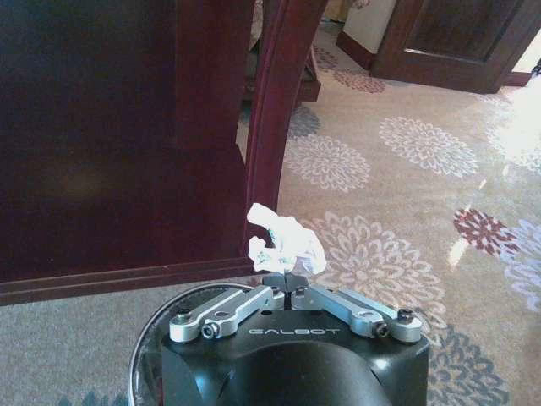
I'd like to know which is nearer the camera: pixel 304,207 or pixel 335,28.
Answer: Pixel 304,207
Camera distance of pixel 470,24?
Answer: 1784 mm
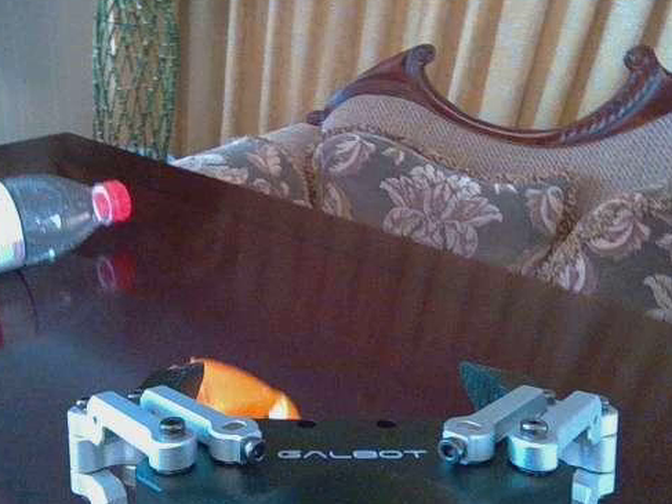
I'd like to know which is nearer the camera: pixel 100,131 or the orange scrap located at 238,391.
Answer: The orange scrap located at 238,391
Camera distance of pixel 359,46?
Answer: 2241 mm
